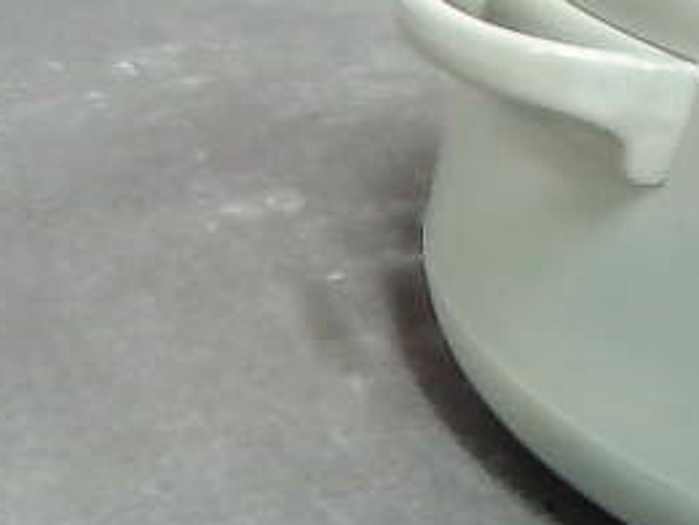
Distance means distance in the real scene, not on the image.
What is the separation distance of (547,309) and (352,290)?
0.119 meters

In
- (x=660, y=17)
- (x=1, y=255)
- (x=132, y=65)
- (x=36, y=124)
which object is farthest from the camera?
(x=132, y=65)

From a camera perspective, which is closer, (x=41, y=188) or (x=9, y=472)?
(x=9, y=472)

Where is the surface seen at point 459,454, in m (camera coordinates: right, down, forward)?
(0.029, 0.051, 0.325)

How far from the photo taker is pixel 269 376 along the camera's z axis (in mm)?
345

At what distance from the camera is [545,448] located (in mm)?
292

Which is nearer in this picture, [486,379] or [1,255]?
[486,379]

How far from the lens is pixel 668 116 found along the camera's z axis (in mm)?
239

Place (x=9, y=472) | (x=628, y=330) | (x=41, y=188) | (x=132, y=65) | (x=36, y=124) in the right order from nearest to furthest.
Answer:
(x=628, y=330) → (x=9, y=472) → (x=41, y=188) → (x=36, y=124) → (x=132, y=65)

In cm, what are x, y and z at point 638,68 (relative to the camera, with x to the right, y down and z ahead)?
(5.2, -3.5, 23.5)

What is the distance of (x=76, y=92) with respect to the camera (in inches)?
19.72

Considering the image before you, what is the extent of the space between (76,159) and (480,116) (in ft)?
0.660

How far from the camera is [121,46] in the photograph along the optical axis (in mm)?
550

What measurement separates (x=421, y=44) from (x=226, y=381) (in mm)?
128

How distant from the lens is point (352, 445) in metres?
0.322

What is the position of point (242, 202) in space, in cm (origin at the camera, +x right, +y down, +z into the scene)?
(-3.8, -2.1, 43.4)

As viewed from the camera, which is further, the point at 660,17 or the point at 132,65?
the point at 132,65

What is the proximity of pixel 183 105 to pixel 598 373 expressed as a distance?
10.78 inches

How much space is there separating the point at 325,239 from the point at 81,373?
0.370ft

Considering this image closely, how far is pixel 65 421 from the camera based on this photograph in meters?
0.315

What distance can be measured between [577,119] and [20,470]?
15.8 centimetres

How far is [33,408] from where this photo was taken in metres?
0.319

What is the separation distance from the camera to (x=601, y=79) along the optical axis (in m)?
0.235
